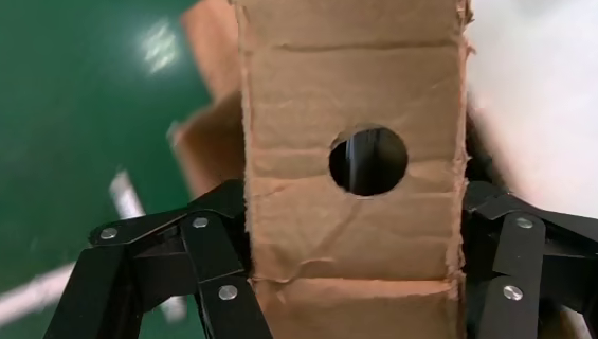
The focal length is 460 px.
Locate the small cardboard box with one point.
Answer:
(356, 78)

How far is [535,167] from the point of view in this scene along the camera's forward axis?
1.784ft

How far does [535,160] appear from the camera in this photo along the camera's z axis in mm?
542

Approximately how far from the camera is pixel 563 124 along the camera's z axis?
52.5cm

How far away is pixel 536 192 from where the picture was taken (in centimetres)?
55.0

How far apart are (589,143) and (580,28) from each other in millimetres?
133

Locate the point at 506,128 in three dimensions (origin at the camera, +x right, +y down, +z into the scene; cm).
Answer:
(25.1, -4.9, 54.3)

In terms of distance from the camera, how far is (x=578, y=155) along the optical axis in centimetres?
52.8

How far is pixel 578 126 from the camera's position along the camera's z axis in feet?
1.710

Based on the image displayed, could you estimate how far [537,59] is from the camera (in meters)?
0.518

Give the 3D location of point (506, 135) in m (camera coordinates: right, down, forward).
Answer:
(0.251, -0.042, 0.545)

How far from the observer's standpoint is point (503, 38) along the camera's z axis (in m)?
0.523
